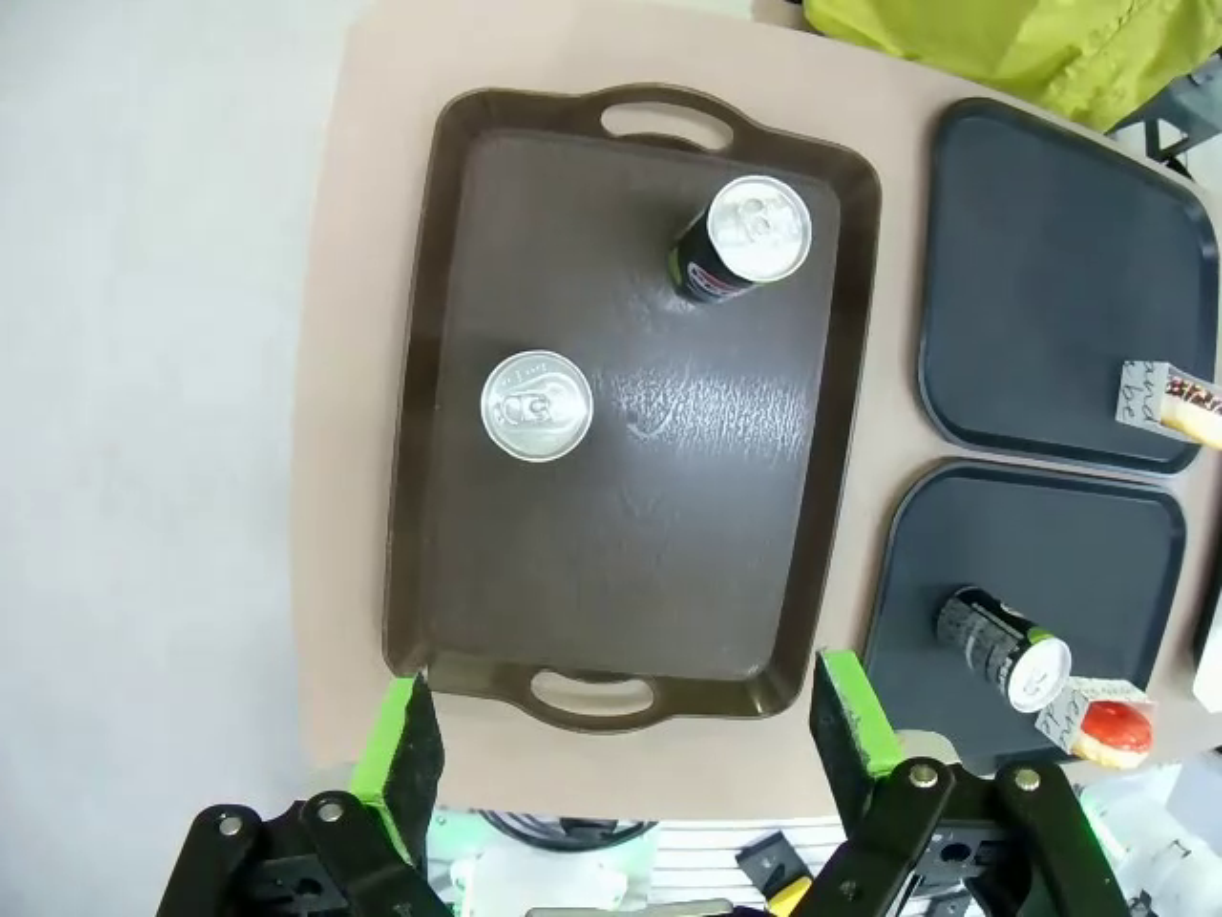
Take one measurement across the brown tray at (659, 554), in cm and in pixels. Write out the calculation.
Real span ≈ 28.6 cm
Edge pixels: (406, 380), (849, 437)
Span in the image = √((849 − 406)² + (437 − 380)²) = 447 px
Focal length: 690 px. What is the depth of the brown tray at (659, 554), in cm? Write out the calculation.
Depth = focal length × real span / span in the image = 690 × 28.6 / 447 = 44.1 cm
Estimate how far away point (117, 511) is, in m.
0.586
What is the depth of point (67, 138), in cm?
55.0
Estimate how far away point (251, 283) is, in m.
0.523
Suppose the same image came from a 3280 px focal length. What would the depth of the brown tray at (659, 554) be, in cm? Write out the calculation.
Depth = focal length × real span / span in the image = 3280 × 28.6 / 447 = 209.9 cm
